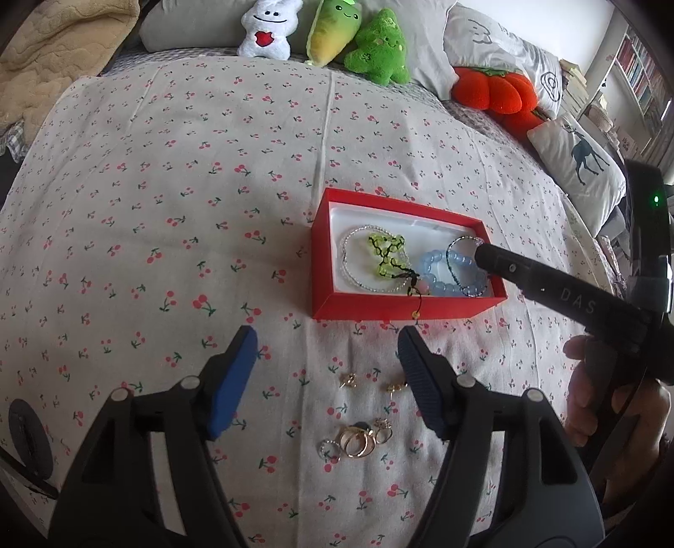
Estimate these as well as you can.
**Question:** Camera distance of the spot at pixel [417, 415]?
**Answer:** About 7.1 inches

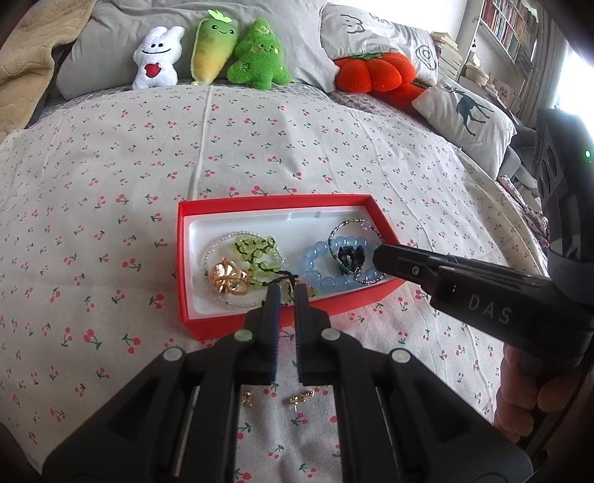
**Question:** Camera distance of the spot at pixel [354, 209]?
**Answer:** About 8.5 inches

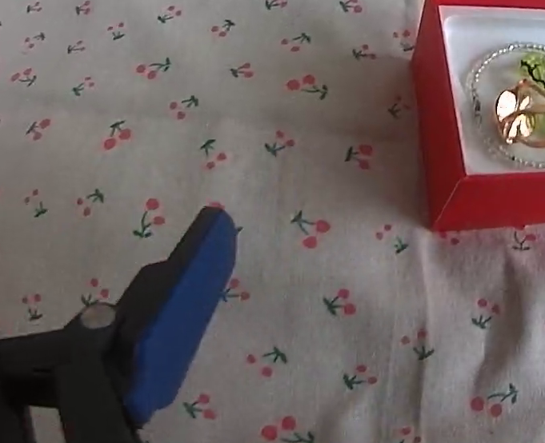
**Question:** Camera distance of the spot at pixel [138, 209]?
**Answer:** About 8.0 inches

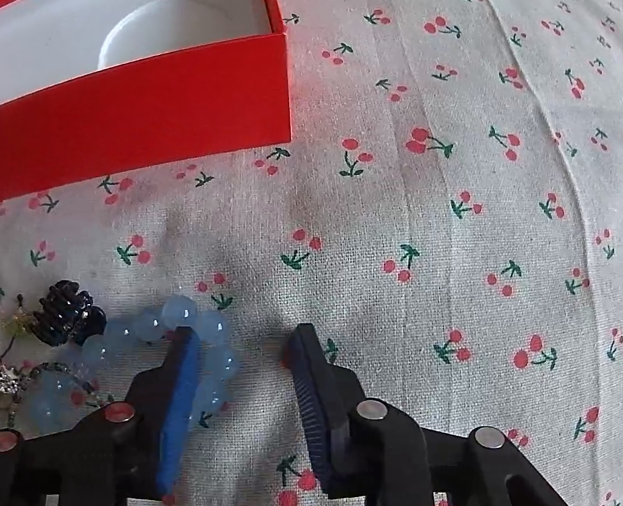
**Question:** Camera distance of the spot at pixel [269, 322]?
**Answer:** About 4.8 inches

